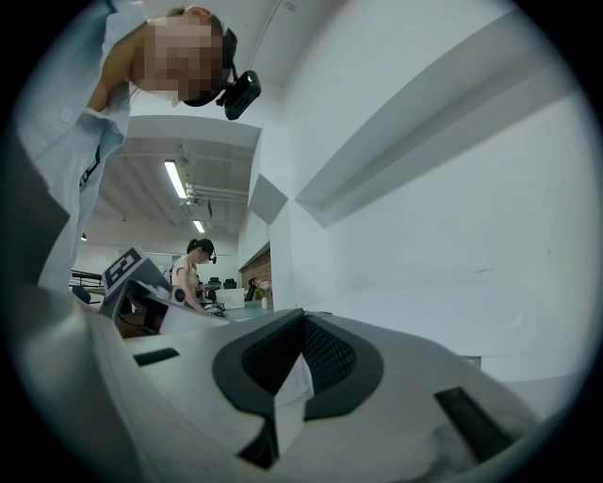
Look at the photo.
Operator: Less than 1000 millimeters from the camera: is that where the point at [355, 157] is?
Robot: yes
Operator: how far the point at [237, 206] from the point at [207, 169]
Measure in mm.
Robot: About 1306 millimeters apart.
Operator: Is the point at [237, 206] nearer the camera than the point at [254, 154] is?
Robot: no
Operator: Which has more distance from the camera: the point at [326, 123] or the point at [207, 169]?
Robot: The point at [207, 169] lies farther out.
Operator: i need the depth for the point at [195, 283]
Measure in mm.
Robot: I'd estimate 1064 millimeters.
Operator: How far is the point at [230, 130] from me, looking through this camera in mm?
Robot: Close to 834 millimeters.
Operator: how far apart the point at [195, 283] and the point at [254, 154]
Measure in mm.
Robot: ~1220 millimeters
